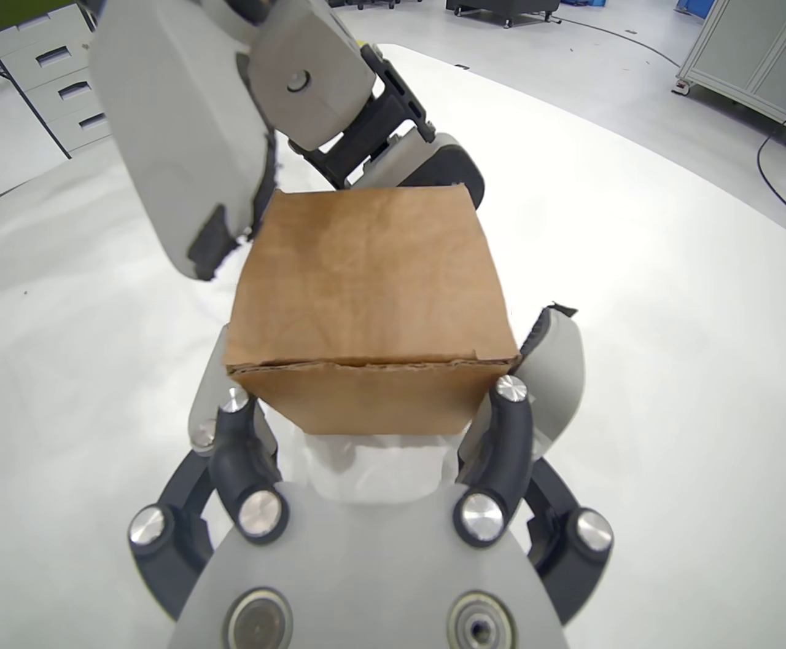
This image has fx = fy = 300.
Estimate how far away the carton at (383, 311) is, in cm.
8.6
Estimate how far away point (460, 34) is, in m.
2.532
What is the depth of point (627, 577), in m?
0.117
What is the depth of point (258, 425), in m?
0.083
